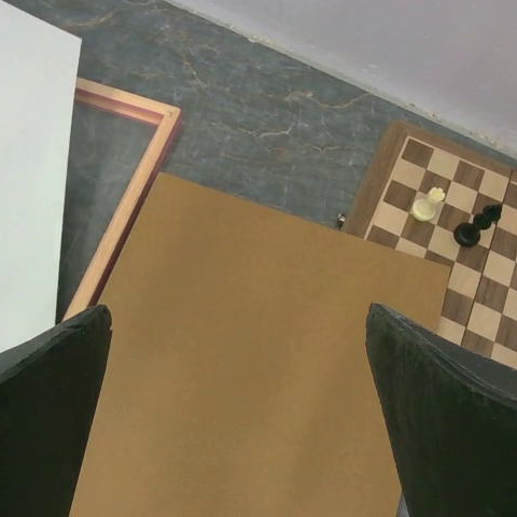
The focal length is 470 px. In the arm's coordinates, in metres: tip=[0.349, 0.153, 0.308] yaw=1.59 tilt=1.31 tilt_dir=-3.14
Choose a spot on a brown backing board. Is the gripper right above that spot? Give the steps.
Brown backing board: pixel (240, 431)
Going straight down, the gripper lands at: (216, 413)
Error right in the picture ≈ 0.020 m
Error up in the picture ≈ -0.014 m
Picture right, in the arm's axes = (cos(yaw), sin(yaw)) = (cos(1.59), sin(1.59)) = (-0.019, 1.000)
Picture up, in the arm's axes = (-sin(yaw), cos(yaw)) = (-1.000, -0.019)
Move = error right * picture right + error up * picture up = 0.020 * (-0.019, 1.000) + (-0.014) * (-1.000, -0.019) = (0.014, 0.020) m
Target = tip + move = (0.349, 0.153) + (0.014, 0.020) = (0.363, 0.173) m
Length of the move = sqrt(0.014^2 + 0.020^2) = 0.024 m
Lined up (within 0.02 m)? 0.024 >= 0.02, so no
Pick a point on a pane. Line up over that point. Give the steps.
Pane: pixel (110, 139)
Going straight down, the gripper lands at: (216, 413)
Error right in the picture ≈ -0.127 m
Error up in the picture ≈ 0.294 m
Picture right, in the arm's axes = (cos(yaw), sin(yaw)) = (cos(1.59), sin(1.59)) = (-0.019, 1.000)
Picture up, in the arm's axes = (-sin(yaw), cos(yaw)) = (-1.000, -0.019)
Move = error right * picture right + error up * picture up = -0.127 * (-0.019, 1.000) + 0.294 * (-1.000, -0.019) = (-0.292, -0.133) m
Target = tip + move = (0.349, 0.153) + (-0.292, -0.133) = (0.057, 0.020) m
Length of the move = sqrt((-0.292)^2 + (-0.133)^2) = 0.321 m
Lined up before moving (within 0.02 m)? 0.321 >= 0.02, so no
